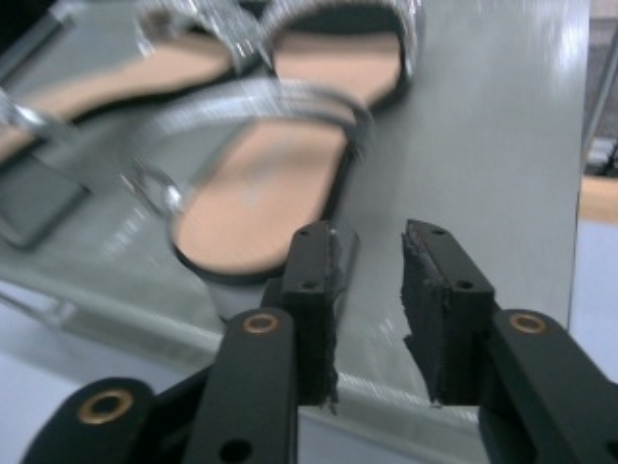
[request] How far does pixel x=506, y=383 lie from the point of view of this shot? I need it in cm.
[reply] approximately 6.2 cm
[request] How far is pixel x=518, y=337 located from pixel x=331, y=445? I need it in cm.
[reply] approximately 28.7 cm
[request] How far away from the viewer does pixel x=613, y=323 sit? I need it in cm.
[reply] approximately 29.5 cm
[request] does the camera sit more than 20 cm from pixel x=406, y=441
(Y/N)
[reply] Y
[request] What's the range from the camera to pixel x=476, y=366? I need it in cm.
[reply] approximately 7.6 cm
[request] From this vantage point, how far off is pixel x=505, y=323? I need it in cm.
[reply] approximately 6.8 cm
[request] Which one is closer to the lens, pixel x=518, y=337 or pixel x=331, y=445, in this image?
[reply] pixel x=518, y=337
